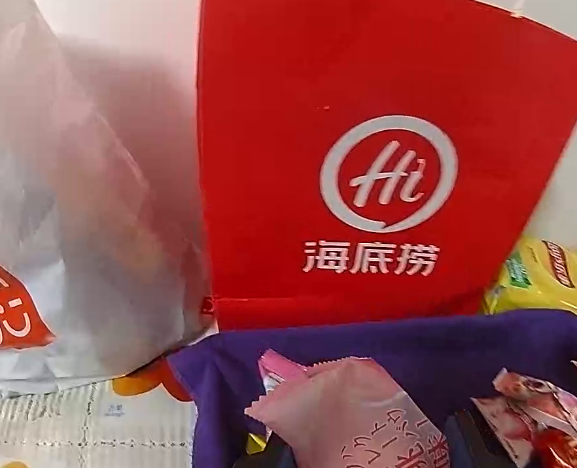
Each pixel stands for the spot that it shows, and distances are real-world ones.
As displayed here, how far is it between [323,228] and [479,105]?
123 millimetres

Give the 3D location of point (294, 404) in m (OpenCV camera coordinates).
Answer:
(0.000, 0.046, 0.104)

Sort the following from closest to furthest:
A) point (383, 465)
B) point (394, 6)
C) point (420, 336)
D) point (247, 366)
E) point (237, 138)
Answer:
point (383, 465) → point (394, 6) → point (237, 138) → point (247, 366) → point (420, 336)

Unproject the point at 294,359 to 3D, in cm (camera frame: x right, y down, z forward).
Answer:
(0.3, 9.0, 28.4)

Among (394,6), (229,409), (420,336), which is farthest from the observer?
(420,336)

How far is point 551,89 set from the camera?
19.2 centimetres

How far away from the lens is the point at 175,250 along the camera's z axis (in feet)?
0.962

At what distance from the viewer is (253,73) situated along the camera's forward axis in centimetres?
19.2

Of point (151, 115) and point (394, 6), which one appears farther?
point (151, 115)

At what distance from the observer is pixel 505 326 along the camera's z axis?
0.307 metres

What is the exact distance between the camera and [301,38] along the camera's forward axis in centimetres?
18.2

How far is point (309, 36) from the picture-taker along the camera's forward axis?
0.182 meters

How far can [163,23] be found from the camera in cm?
25.9

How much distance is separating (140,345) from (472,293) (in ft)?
0.862

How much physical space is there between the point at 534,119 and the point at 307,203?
0.150 metres

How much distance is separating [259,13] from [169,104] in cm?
14.8

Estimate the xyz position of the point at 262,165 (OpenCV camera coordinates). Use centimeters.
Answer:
(-1.6, -3.9, 22.8)

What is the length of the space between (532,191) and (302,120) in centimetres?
16.3

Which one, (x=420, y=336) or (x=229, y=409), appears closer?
(x=229, y=409)

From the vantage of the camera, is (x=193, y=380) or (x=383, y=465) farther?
(x=193, y=380)

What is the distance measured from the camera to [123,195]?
241 millimetres

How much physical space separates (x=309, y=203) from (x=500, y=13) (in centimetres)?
15.8

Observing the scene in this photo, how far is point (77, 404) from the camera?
267 mm
